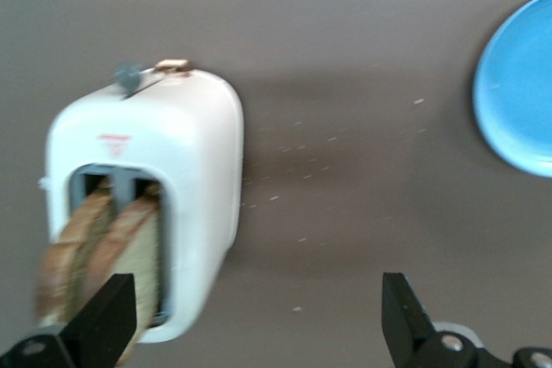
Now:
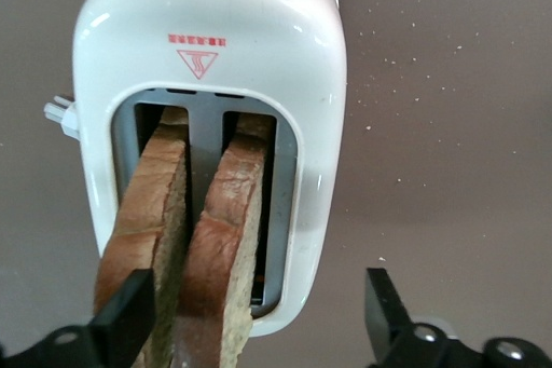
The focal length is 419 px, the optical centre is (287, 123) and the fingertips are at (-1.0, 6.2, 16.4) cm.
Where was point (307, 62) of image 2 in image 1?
[176, 148]
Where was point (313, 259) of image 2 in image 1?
[196, 279]
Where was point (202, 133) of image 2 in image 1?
[119, 191]
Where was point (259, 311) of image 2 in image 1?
[161, 321]
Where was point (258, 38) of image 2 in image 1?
[148, 136]
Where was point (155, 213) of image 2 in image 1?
[80, 233]
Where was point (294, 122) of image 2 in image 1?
[172, 183]
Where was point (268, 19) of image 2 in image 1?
[153, 126]
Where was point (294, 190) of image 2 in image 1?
[176, 228]
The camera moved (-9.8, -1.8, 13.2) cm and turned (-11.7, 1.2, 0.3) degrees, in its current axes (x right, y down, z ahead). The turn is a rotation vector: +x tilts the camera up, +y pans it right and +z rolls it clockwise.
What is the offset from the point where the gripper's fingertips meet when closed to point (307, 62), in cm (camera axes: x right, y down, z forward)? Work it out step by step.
In image 1: (176, 148)
Lens distortion: small
Without the rotation = (176, 148) rotated by (11.7, -1.2, -0.3) degrees = (165, 62)
Shift in x = 165 − 307 = -142 px
Pixels from centre = 165 − 287 = -122 px
Depth = (focal length × move right − pixels from centre × move ahead) / shift = (419 × (-9.8) − (-122) × 13.2) / (-142) = (-4106.2 − (-1610.4)) / (-142) = -2495.8 / (-142) = 17.6 cm
Right of the camera = (x − centre x) × depth / focal length = (307 − 287) × 17.6 / 419 = 0.8 cm
Down from the camera = (y − centre y) × depth / focal length = (62 − 123) × 17.6 / 419 = -2.6 cm
Offset = (right, down, depth) − fingertips = (0.8, -2.6, 17.6) − (-1.0, 6.2, 16.4) = (1.8, -8.8, 1.2) cm
Between the fingers? no
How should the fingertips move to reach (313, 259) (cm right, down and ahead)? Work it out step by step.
In image 1: (196, 279)
Lens distortion: small
Without the rotation = (196, 279) rotated by (11.7, -1.2, -0.3) degrees = (192, 188)
Shift in x = 192 − 313 = -121 px
Pixels from centre = 192 − 287 = -95 px
Depth = (focal length × move right − pixels from centre × move ahead) / shift = (419 × (-9.8) − (-95) × 13.2) / (-121) = (-4106.2 − (-1254)) / (-121) = -2852.2 / (-121) = 23.6 cm
Right of the camera = (x − centre x) × depth / focal length = (313 − 287) × 23.6 / 419 = 1.5 cm
Down from the camera = (y − centre y) × depth / focal length = (259 − 123) × 23.6 / 419 = 7.7 cm
Offset = (right, down, depth) − fingertips = (1.5, 7.7, 23.6) − (-1.0, 6.2, 16.4) = (2.5, 1.5, 7.2) cm
Between the fingers? no
